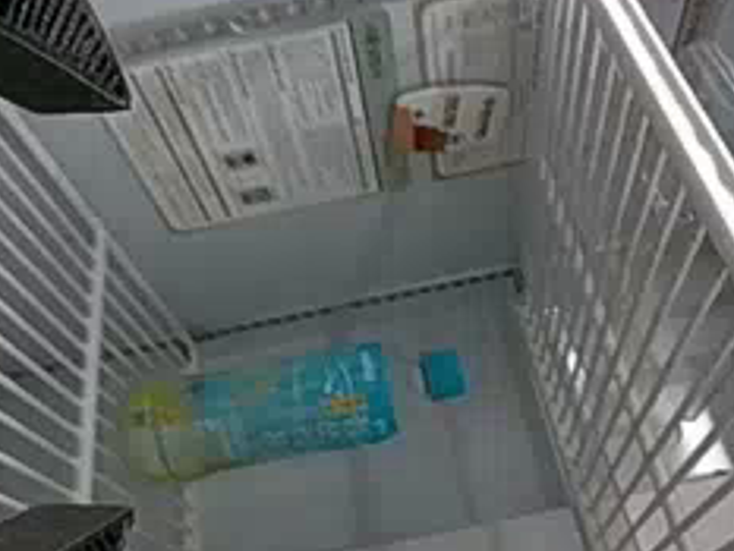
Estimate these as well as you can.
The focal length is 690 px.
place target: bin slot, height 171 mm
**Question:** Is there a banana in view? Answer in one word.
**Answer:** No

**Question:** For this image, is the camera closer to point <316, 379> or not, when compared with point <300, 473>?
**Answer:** Yep.

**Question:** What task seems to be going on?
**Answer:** A gripper seems to be reaching into a white wire-sided bin to pick up an item.

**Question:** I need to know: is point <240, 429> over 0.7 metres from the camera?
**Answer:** Nope.

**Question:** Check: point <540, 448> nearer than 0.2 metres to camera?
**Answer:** Nope.

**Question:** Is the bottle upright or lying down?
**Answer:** The bottle is lying on its side.

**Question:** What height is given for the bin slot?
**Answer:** 171 mm

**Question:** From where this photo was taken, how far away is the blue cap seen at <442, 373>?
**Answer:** Approximately 0.404 metres.

